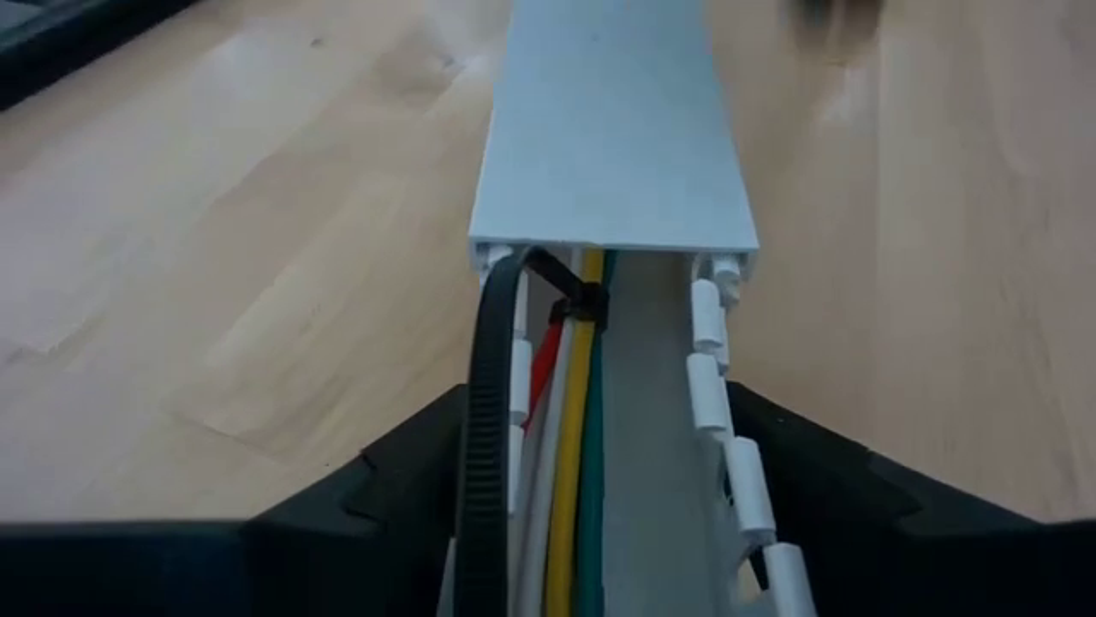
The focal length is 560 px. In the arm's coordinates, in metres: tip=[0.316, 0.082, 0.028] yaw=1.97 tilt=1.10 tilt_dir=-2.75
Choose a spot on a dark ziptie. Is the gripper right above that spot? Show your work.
Dark ziptie: pixel (500, 412)
Going straight down, the gripper lands at: (597, 455)
Gap right in the picture ≈ -0.016 m
Gap up in the picture ≈ -0.023 m, ignoring height (the point only appears above the landing spot because of the viewpoint)
Picture right, in the arm's axes = (cos(yaw), sin(yaw)) = (cos(1.97), sin(1.97)) = (-0.389, 0.921)
Picture up, in the arm's axes = (-sin(yaw), cos(yaw)) = (-0.921, -0.389)
Move = gap right × picture right + gap up × picture up = -0.016 × (-0.389, 0.921) + (-0.023) × (-0.921, -0.389) = (0.027, -0.006) m
New position = tip + move = (0.316, 0.082) + (0.027, -0.006) = (0.343, 0.076) m
Distance to move = √(0.027² + (-0.006)²) = 0.028 m
Lined up (within 0.02 m)? 0.028 ≥ 0.02, so no
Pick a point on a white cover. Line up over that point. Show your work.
White cover: pixel (608, 120)
Going straight down, the gripper lands at: (597, 455)
Gap right in the picture ≈ 0.002 m
Gap up in the picture ≈ 0.048 m
Picture right, in the arm's axes = (cos(yaw), sin(yaw)) = (cos(1.97), sin(1.97)) = (-0.389, 0.921)
Picture up, in the arm's axes = (-sin(yaw), cos(yaw)) = (-0.921, -0.389)
Move = gap right × picture right + gap up × picture up = 0.002 × (-0.389, 0.921) + 0.048 × (-0.921, -0.389) = (-0.045, -0.017) m
New position = tip + move = (0.316, 0.082) + (-0.045, -0.017) = (0.271, 0.065) m
Distance to move = √((-0.045)² + (-0.017)²) = 0.048 m
Lined up to begin with (within 0.02 m)? 0.048 ≥ 0.02, so no
